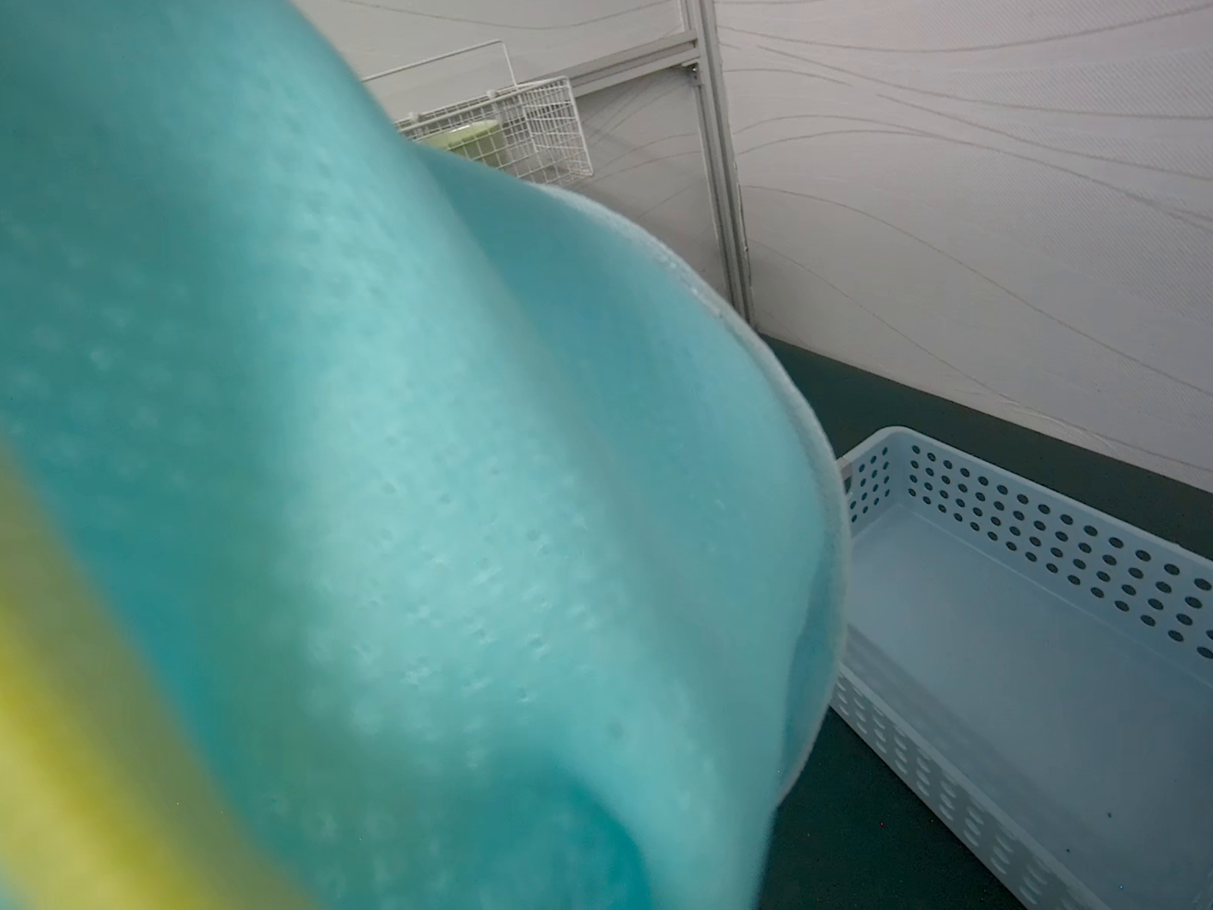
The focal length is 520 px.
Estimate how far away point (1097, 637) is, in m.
0.385
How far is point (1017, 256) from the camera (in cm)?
52.7
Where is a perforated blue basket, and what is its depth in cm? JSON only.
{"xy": [1086, 611], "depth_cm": 40.2}
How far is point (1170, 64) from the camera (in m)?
0.382
